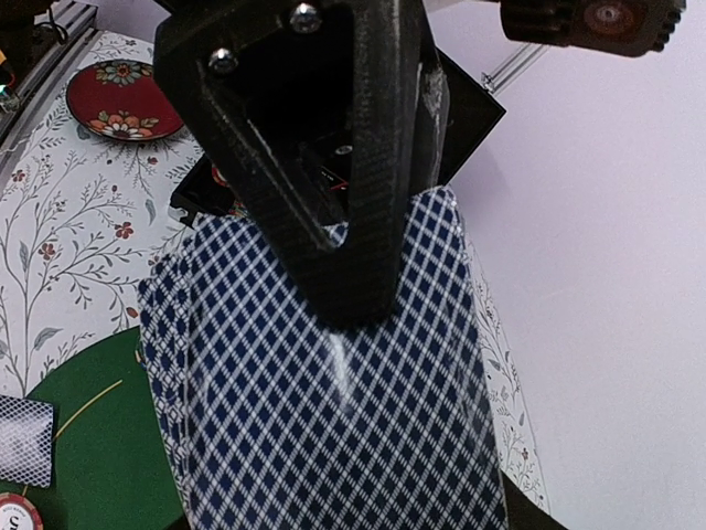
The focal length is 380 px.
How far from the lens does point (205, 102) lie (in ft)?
0.242

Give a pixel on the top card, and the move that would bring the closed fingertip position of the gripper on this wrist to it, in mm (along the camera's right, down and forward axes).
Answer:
(331, 409), offset (-5, -28, -34)

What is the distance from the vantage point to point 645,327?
1.321ft

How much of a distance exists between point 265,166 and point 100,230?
0.988ft

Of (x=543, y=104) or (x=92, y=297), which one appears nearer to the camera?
(x=92, y=297)

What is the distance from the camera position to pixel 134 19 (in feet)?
1.485

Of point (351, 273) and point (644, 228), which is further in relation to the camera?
point (644, 228)

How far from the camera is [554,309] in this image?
1.736ft

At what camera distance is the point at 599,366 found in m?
0.448

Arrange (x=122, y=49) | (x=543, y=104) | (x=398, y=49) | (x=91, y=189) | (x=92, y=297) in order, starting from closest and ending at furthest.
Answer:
(x=398, y=49) < (x=92, y=297) < (x=91, y=189) < (x=122, y=49) < (x=543, y=104)

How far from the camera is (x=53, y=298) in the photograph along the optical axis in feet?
0.766

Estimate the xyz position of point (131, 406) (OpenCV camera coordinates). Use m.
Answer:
(-0.168, 0.108, 0.234)

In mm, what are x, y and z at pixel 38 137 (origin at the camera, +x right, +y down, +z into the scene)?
(-329, -130, 278)

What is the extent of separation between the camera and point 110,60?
0.386 m

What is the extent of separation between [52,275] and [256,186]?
0.284 meters

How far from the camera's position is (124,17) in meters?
0.444

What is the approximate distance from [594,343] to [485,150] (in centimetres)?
42.4

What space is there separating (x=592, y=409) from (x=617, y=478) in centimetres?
11.3
